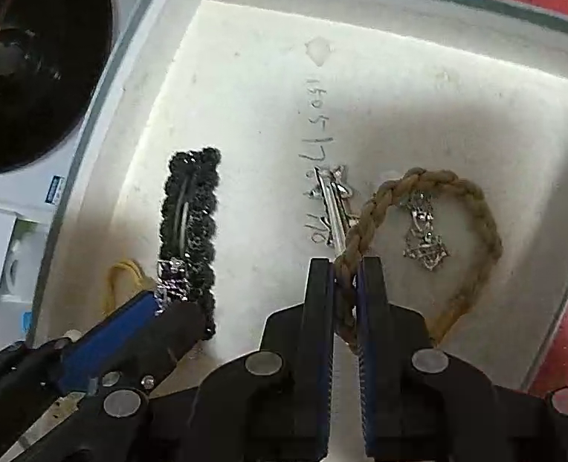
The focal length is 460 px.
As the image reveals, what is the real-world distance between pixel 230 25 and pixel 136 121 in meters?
0.068

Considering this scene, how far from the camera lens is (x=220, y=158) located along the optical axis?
19.3 centimetres

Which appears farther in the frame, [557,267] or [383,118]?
[383,118]

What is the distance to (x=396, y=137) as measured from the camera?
0.494ft

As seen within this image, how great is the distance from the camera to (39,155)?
831mm

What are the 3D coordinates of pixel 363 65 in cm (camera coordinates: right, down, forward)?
(2.9, -6.1, 16.0)

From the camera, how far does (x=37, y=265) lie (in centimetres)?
95.5

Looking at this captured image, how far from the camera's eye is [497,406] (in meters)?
0.067

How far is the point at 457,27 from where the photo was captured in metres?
0.126

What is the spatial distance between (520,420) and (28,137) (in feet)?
3.045

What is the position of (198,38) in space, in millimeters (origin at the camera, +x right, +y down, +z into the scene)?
(-45, -95, 213)

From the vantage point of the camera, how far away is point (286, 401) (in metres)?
0.079

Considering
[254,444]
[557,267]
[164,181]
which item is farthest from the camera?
[164,181]

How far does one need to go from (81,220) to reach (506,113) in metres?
0.202

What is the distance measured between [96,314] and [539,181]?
0.730 ft

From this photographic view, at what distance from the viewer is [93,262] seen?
237 millimetres

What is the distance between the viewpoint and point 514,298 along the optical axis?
12.6cm

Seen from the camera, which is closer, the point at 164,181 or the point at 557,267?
the point at 557,267

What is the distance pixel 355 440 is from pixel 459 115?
118 mm

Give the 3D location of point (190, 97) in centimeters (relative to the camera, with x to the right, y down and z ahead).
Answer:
(-4.5, -6.2, 20.9)

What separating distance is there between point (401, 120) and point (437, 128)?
14 millimetres

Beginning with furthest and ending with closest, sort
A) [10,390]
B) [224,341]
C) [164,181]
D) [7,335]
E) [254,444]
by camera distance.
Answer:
[7,335] > [164,181] > [224,341] > [10,390] > [254,444]

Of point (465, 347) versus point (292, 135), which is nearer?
point (465, 347)
